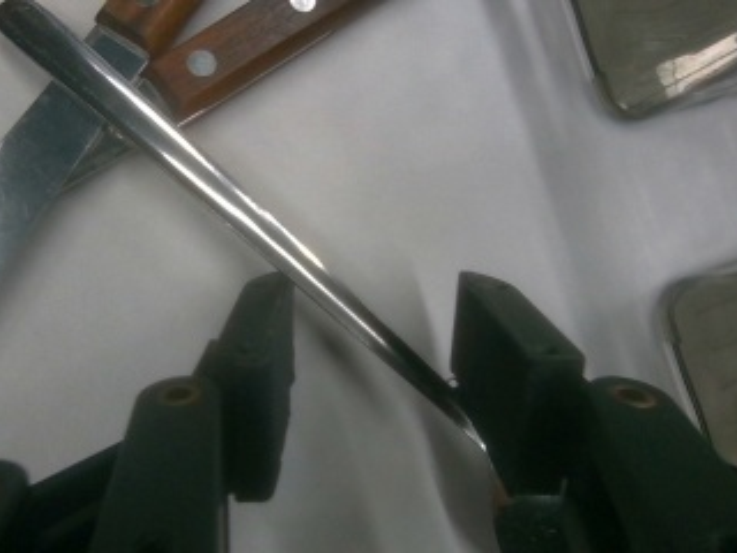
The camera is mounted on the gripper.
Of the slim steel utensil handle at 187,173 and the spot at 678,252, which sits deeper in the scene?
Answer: The spot at 678,252 is the farther one.
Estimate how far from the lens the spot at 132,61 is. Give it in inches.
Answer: The depth is 3.8 inches.
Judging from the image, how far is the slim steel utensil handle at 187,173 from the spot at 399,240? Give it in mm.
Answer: That's roughly 50 millimetres.
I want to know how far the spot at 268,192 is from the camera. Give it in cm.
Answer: The depth is 11.1 centimetres.
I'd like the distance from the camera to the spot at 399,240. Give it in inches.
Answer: Maybe 4.7 inches.
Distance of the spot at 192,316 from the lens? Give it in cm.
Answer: About 10.4 centimetres from the camera.
